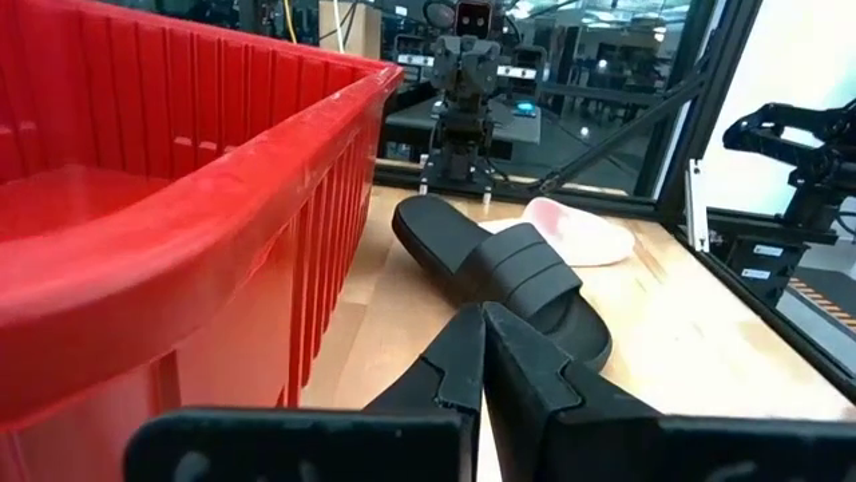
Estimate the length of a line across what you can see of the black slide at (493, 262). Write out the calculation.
Actual size ~ 22.8 cm
Edge pixels: (395, 213), (598, 315)
Apparent size = sqrt((598 - 395)**2 + (315 - 213)**2) = 227 px
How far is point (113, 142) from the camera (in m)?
0.564
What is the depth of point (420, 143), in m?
1.022
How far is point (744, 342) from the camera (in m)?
0.432
